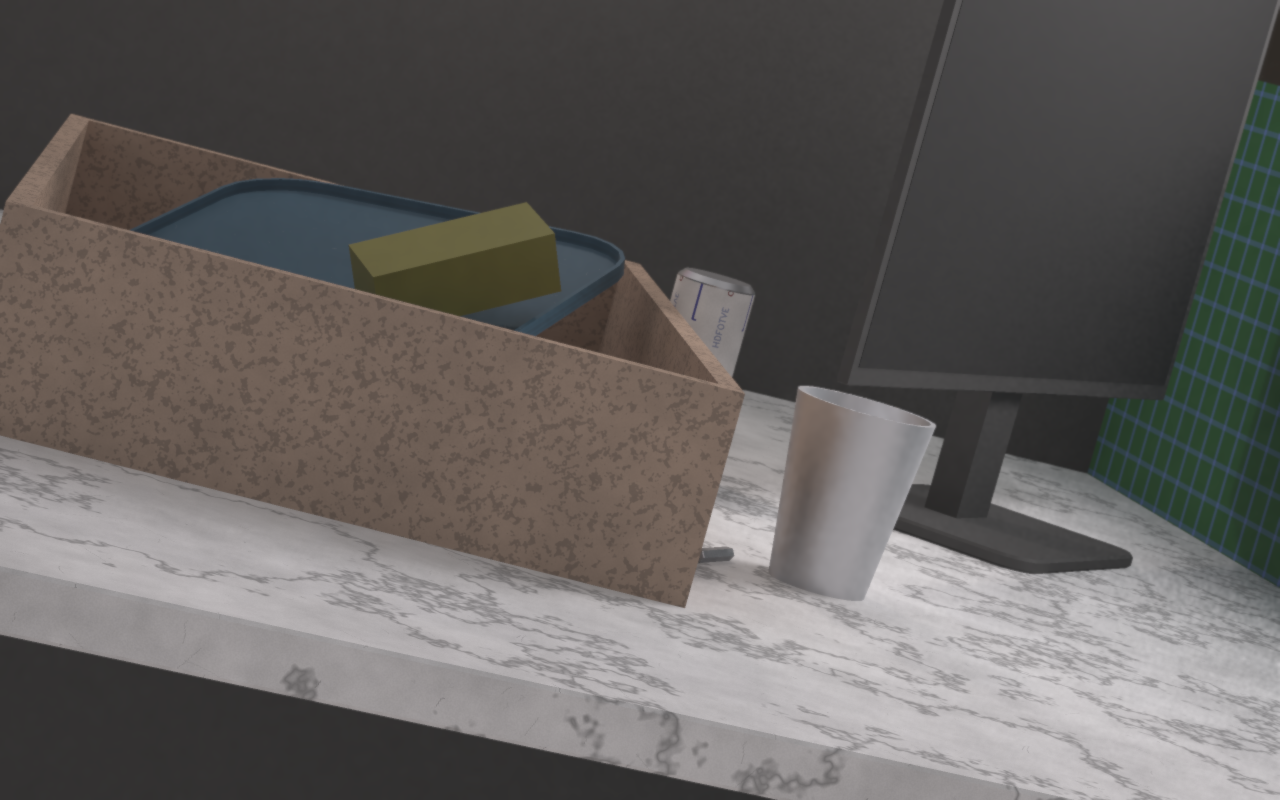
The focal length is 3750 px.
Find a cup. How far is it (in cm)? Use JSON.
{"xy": [843, 490], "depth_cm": 215.8}
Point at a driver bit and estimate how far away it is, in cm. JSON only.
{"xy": [716, 554], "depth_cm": 218.2}
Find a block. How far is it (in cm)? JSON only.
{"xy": [462, 262], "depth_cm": 219.5}
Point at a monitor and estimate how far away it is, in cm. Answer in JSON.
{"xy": [1049, 232], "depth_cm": 255.0}
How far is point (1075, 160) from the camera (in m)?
2.552
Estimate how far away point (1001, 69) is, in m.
2.398
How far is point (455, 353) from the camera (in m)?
1.976
